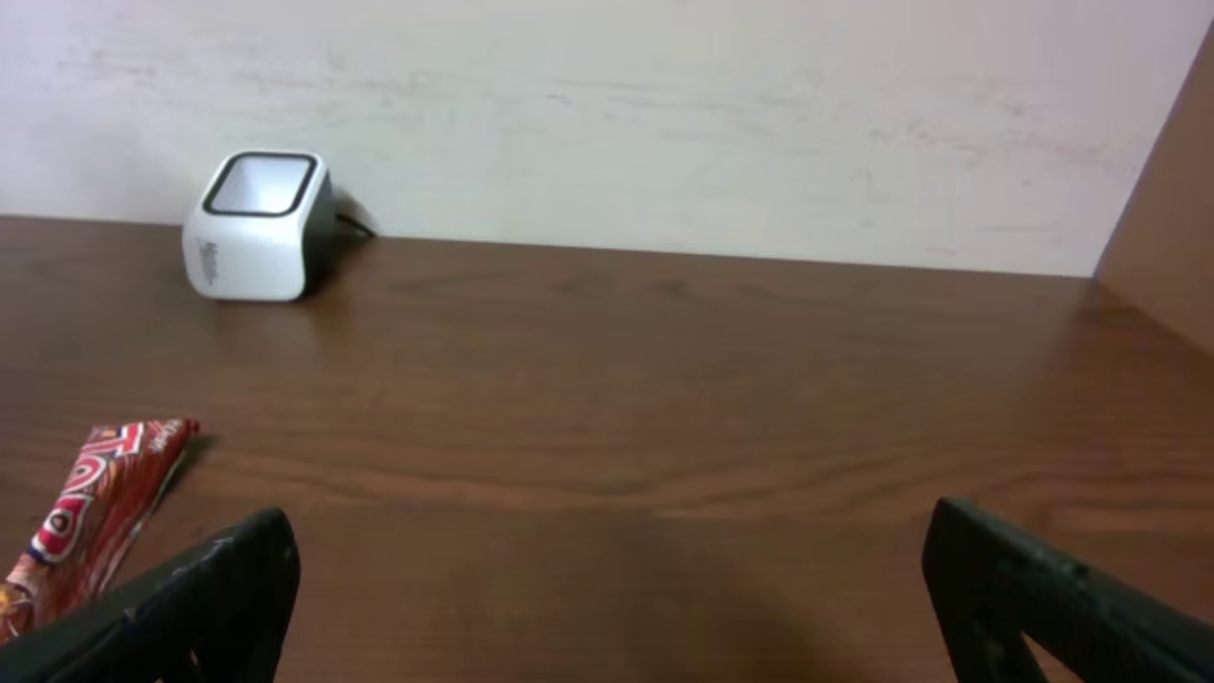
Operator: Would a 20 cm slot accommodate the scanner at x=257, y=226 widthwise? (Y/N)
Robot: Y.
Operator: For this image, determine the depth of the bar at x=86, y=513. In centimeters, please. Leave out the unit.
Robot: 25.6
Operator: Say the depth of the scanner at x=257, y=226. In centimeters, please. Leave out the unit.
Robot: 44.8
